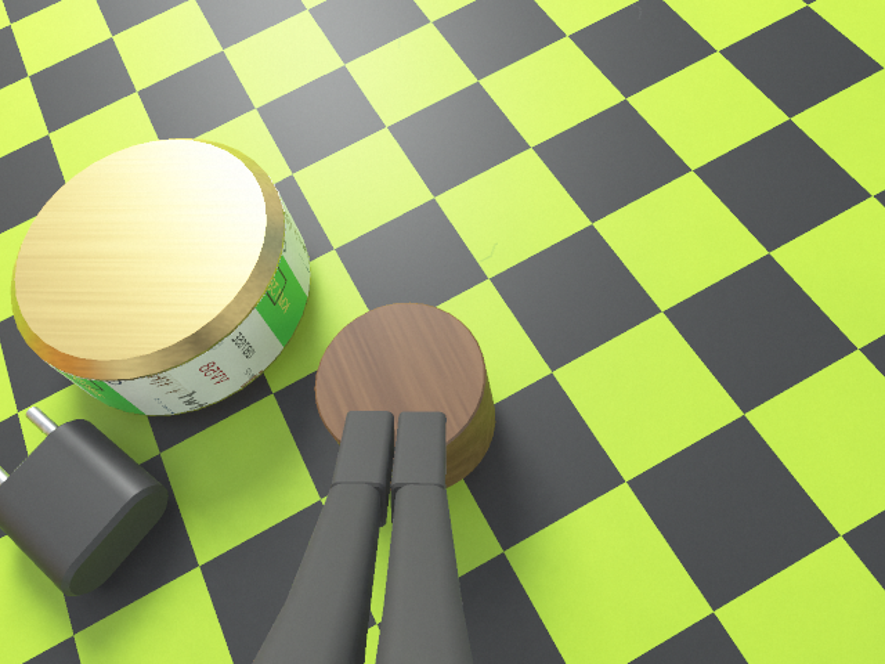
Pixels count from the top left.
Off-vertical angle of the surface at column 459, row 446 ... 0 degrees
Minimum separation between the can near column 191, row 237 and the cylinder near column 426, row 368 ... 2.5cm
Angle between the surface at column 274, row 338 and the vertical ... 0 degrees
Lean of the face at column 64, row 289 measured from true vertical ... 90 degrees
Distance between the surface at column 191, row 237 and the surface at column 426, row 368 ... 8.2cm
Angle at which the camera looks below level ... 61 degrees
